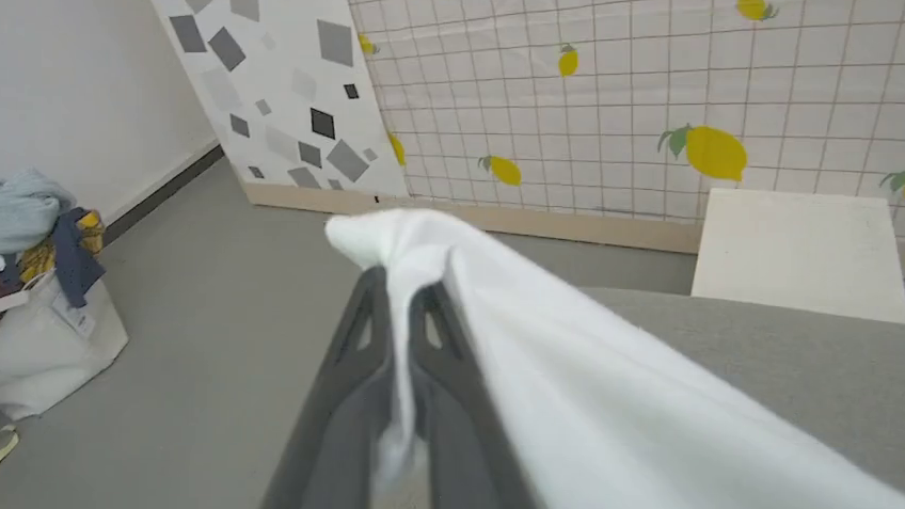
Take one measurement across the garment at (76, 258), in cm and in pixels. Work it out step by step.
Real size ≈ 16.7 cm
Edges: (65, 213), (85, 292)
Size in the image = √((85 - 65)² + (292 - 213)²) = 81 px
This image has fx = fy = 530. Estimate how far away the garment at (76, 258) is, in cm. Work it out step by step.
Depth = focal length · real size / size in the image = 530 · 16.7 / 81 = 109.3 cm
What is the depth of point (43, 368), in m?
1.048
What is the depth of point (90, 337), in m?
1.103
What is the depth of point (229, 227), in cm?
146.9
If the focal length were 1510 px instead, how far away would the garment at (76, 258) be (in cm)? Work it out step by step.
Depth = focal length · real size / size in the image = 1510 · 16.7 / 81 = 311.3 cm
